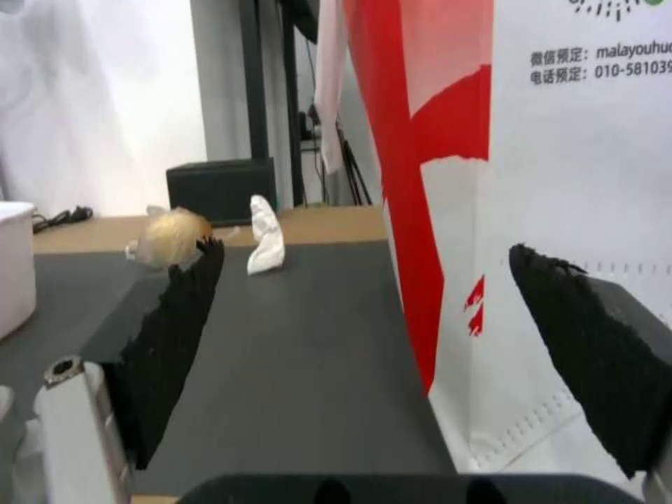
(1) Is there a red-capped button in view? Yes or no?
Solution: no
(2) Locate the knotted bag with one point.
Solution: column 171, row 236
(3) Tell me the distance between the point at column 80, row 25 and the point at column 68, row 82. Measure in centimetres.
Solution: Somewhere around 11 cm.
